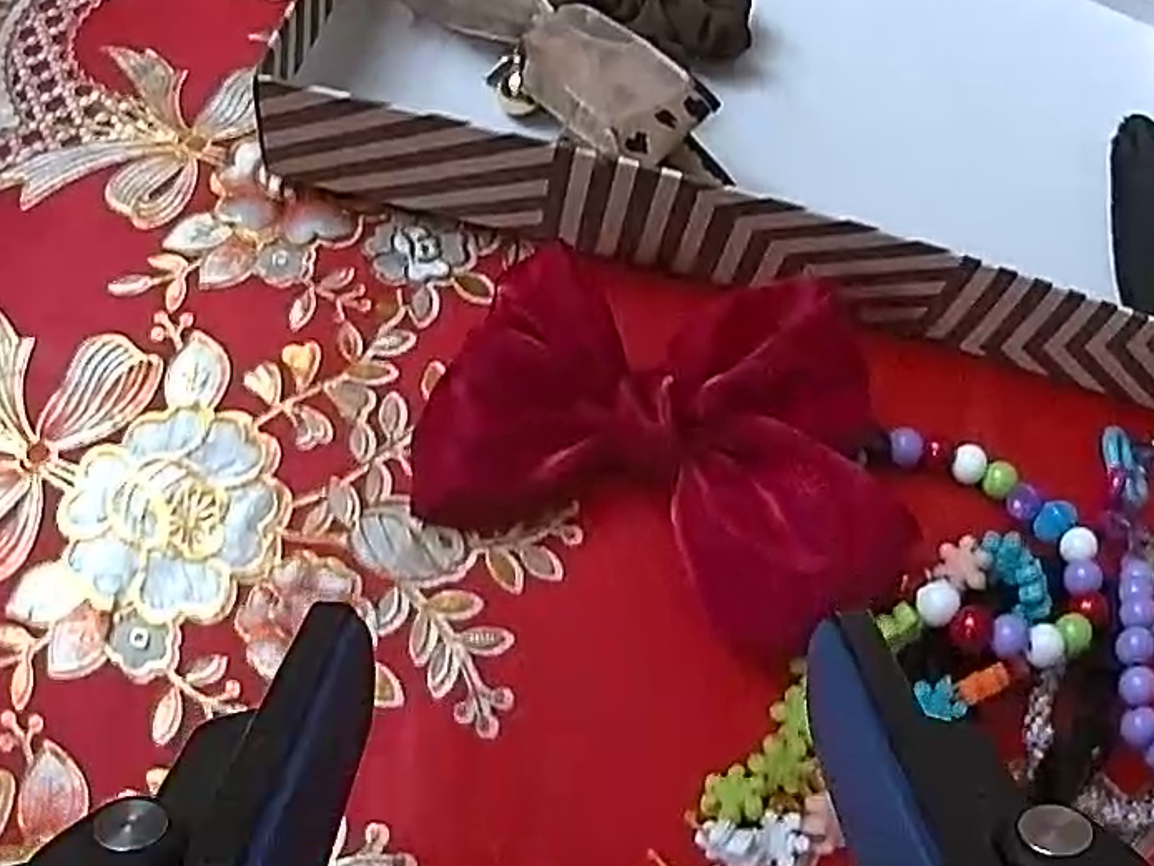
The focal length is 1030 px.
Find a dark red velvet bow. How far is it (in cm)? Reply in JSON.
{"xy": [750, 418], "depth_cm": 21.9}
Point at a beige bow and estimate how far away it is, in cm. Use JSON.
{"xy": [621, 95], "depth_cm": 25.0}
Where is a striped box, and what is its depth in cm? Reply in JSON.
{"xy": [326, 140], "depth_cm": 24.7}
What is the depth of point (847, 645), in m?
0.108
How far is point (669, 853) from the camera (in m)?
0.190
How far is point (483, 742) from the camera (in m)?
0.197
